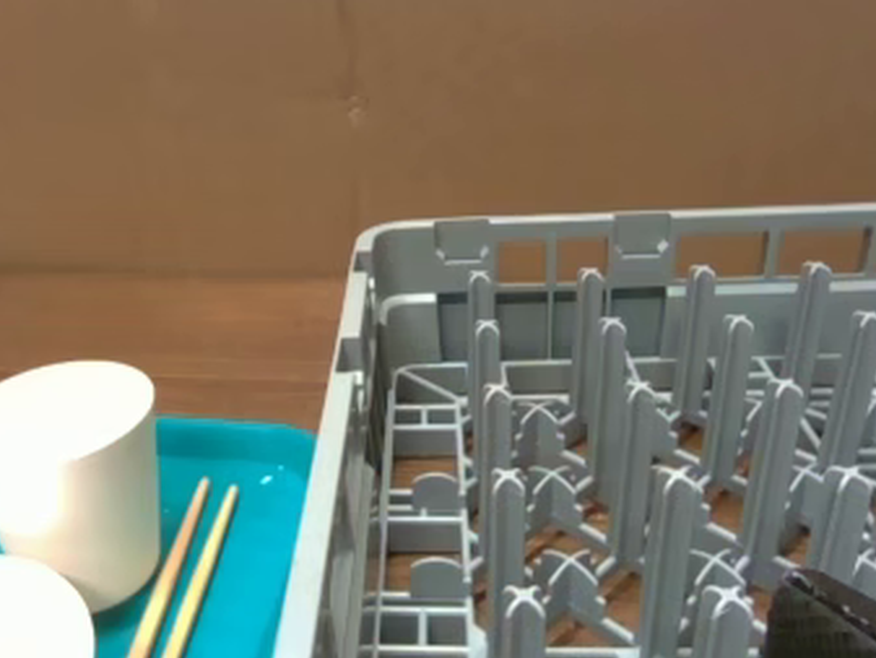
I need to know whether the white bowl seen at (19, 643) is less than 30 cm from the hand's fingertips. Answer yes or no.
Yes
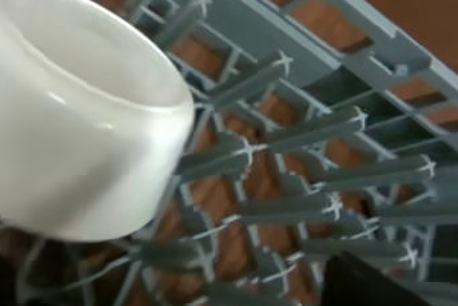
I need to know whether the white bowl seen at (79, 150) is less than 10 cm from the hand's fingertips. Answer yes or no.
Yes
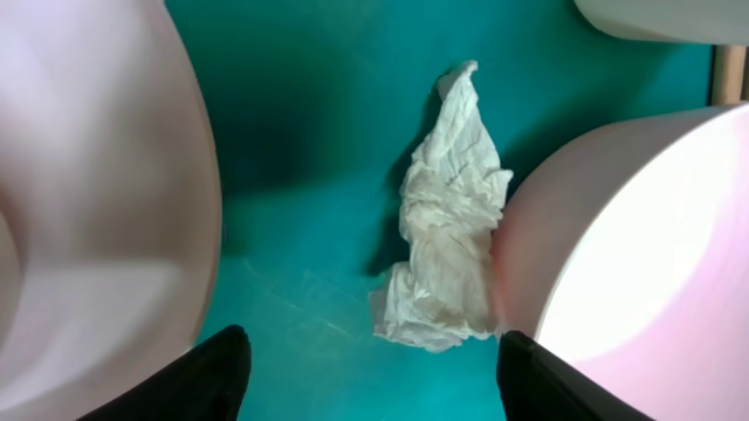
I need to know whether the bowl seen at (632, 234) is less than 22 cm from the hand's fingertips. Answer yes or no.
Yes
